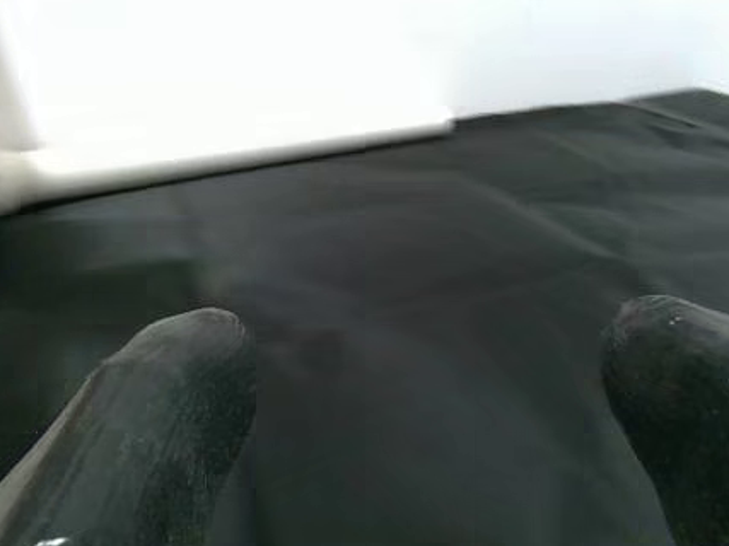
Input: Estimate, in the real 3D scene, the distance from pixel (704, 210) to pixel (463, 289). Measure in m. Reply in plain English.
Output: Just about 0.19 metres.
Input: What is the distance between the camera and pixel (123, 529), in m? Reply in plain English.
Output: It's roughly 0.06 metres from the lens.
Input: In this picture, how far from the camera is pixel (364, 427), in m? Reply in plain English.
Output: Maybe 0.25 metres.
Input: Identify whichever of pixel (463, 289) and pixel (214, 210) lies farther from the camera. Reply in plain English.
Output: Pixel (214, 210) is more distant.
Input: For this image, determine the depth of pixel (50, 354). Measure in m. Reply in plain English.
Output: That's 0.31 metres.
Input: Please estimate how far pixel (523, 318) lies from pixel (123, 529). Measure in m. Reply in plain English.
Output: It comes to 0.28 metres.
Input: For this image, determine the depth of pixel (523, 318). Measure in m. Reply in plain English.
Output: About 0.32 metres.
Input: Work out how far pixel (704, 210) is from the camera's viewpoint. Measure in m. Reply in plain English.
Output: Looks like 0.43 metres.
